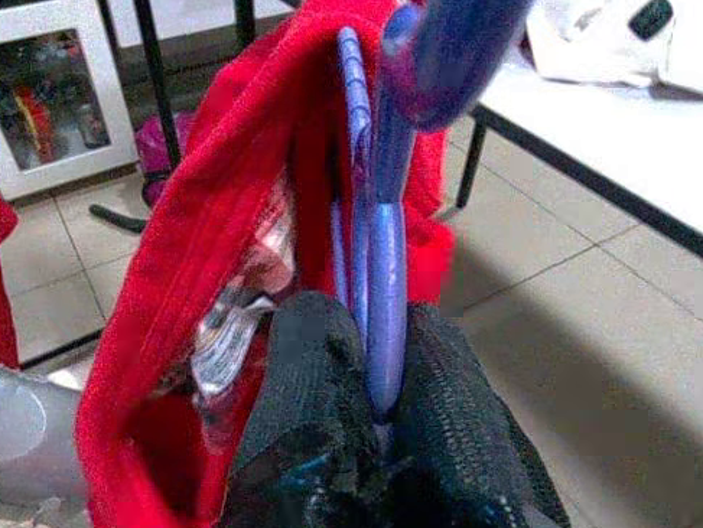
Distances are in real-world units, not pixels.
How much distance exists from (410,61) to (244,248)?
111 millimetres

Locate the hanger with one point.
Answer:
[381, 258]

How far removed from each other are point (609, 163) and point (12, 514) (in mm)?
463

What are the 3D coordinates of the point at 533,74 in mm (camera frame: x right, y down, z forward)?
(155, -162, 512)

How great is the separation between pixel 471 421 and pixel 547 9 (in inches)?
20.12

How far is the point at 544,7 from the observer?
497 millimetres

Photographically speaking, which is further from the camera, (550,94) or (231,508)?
(550,94)

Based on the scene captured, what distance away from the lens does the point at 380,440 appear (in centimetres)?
7.1

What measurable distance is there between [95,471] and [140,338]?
0.052m

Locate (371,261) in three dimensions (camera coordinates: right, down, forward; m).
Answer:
(0.003, 0.000, 0.080)

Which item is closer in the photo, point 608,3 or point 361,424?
point 361,424

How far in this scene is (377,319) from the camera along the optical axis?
77 mm

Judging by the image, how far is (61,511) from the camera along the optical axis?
37.5cm

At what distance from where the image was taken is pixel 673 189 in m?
0.392

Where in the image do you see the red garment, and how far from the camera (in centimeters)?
[224,264], 16.1 centimeters

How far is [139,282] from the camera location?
157 mm

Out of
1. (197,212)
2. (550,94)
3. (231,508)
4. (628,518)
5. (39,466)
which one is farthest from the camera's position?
(628,518)

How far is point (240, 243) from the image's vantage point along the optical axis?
158 mm

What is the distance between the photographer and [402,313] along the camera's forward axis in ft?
0.254
